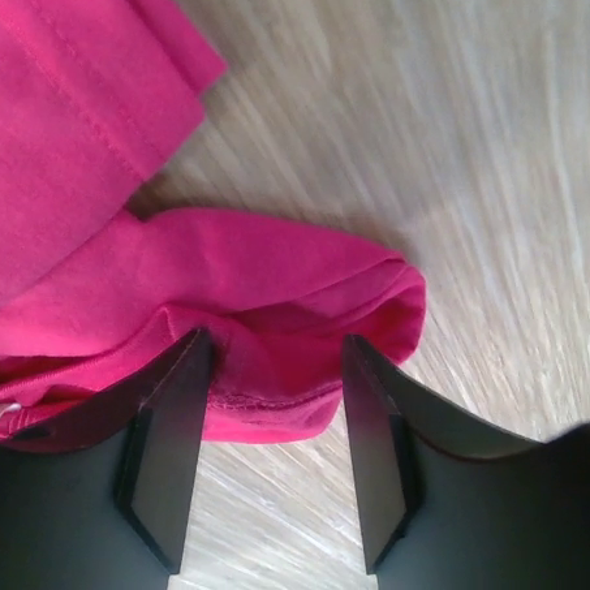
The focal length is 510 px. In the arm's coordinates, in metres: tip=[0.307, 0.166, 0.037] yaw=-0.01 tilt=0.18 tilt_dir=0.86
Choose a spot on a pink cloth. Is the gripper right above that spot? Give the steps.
Pink cloth: pixel (21, 111)
Where the gripper would land: (269, 316)
Gap right in the picture ≈ -0.049 m
Gap up in the picture ≈ 0.072 m
Picture right, in the arm's axes = (cos(yaw), sin(yaw)) = (cos(-0.01), sin(-0.01)) = (1.000, -0.010)
Picture up, in the arm's axes = (-sin(yaw), cos(yaw)) = (0.010, 1.000)
Move = gap right * picture right + gap up * picture up = -0.049 * (1.000, -0.010) + 0.072 * (0.010, 1.000) = (-0.048, 0.072) m
New position = tip + move = (0.307, 0.166) + (-0.048, 0.072) = (0.259, 0.238) m
Length of the move = sqrt((-0.048)^2 + 0.072^2) = 0.087 m
Lined up (within 0.02 m)? 0.087 >= 0.02, so no
